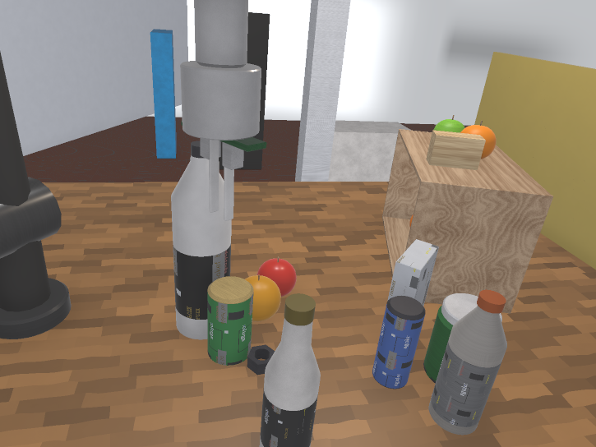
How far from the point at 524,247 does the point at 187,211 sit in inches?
22.98

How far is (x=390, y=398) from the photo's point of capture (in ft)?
2.091

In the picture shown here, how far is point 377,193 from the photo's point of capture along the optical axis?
1.357m

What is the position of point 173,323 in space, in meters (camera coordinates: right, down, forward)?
(-0.208, 0.168, 0.739)

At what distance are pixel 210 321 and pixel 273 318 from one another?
161mm

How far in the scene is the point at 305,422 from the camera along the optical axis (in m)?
0.477

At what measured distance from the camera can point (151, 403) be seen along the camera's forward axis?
591 millimetres

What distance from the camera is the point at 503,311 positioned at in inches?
33.58

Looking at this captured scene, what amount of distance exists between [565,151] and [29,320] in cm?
120.7

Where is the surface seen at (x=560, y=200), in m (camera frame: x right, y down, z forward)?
(0.661, -0.059, 1.133)

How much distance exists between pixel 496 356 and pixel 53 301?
0.656 m

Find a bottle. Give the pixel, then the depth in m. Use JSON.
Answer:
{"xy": [290, 390], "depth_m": 0.451}

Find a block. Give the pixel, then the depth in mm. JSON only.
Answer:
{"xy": [455, 149], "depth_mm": 831}

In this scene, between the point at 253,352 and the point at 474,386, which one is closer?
the point at 474,386

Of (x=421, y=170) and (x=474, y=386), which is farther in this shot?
(x=421, y=170)

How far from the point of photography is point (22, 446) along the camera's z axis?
51.8 centimetres

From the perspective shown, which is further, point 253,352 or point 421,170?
point 421,170

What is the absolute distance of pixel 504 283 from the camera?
82.7 cm

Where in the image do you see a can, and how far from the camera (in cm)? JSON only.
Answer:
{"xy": [398, 341], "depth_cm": 61.2}

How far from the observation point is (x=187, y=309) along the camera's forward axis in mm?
687
